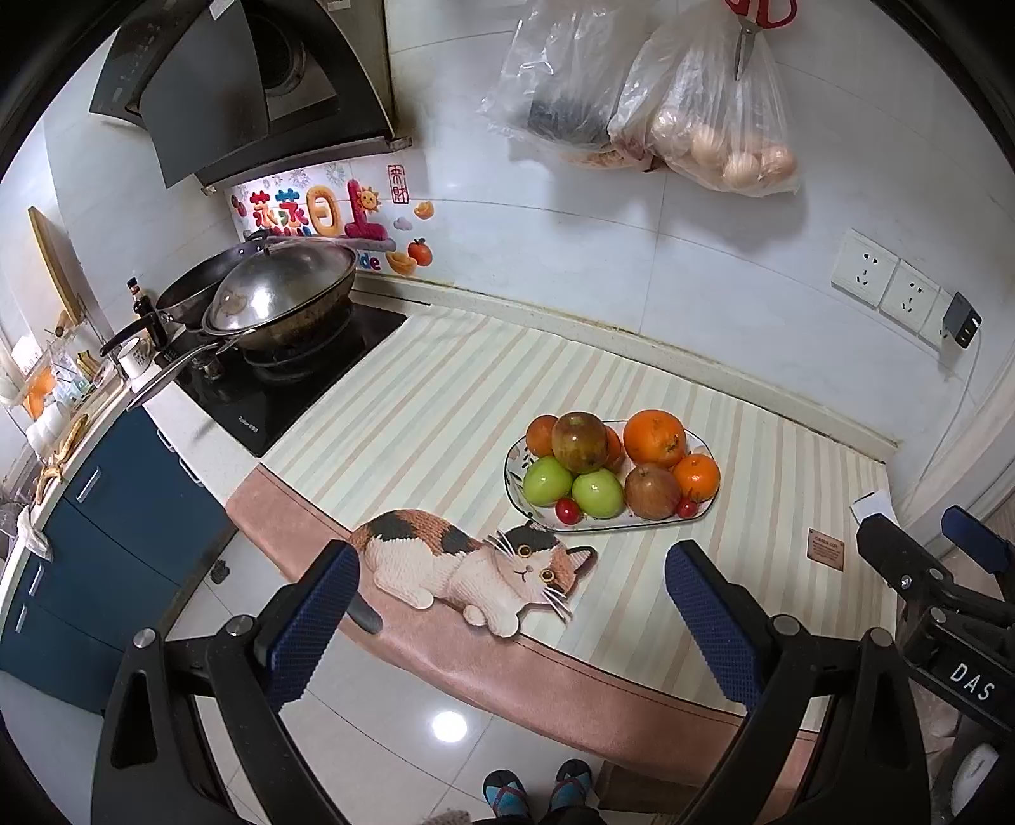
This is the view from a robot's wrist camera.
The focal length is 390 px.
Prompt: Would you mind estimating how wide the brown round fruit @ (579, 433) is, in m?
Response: 0.058

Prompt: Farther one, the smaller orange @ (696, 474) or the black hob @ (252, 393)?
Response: black hob

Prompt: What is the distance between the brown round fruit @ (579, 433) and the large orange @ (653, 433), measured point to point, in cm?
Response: 10.2

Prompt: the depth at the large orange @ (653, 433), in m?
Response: 0.434

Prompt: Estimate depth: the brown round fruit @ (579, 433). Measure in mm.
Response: 399

